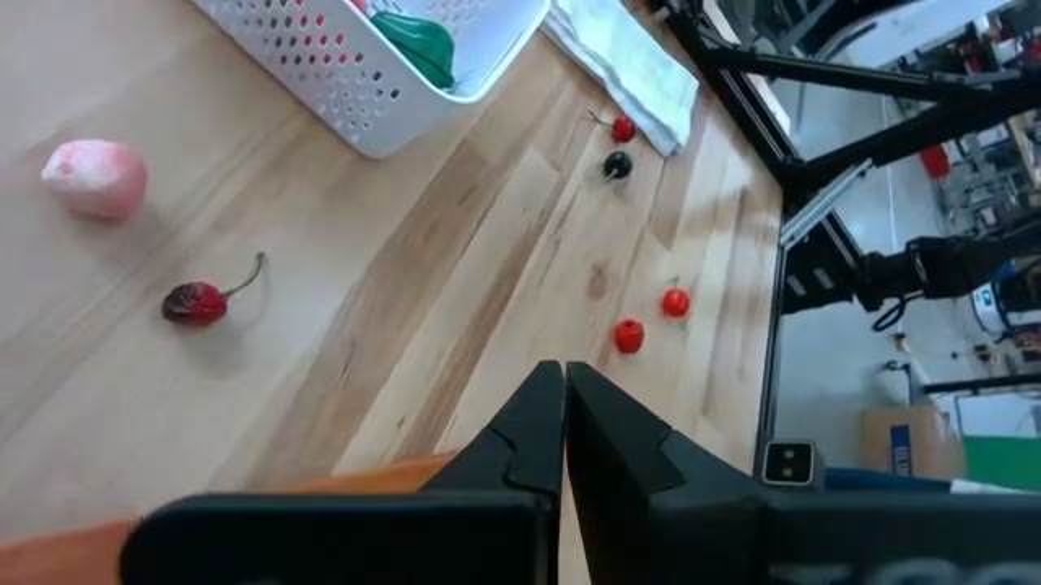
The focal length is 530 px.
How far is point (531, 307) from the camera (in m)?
0.36
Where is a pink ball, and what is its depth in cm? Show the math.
Pixel: (95, 173)
Opposite edges: (86, 214), (101, 141)
Apparent size = sqrt((101 - 86)**2 + (214 - 141)**2) = 75 px
Real size ~ 2.9 cm
Distance from the camera = focal length * real size / apparent size = 530 * 2.9 / 75 = 20.5 cm
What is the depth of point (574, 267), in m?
0.40
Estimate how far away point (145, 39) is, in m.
0.24
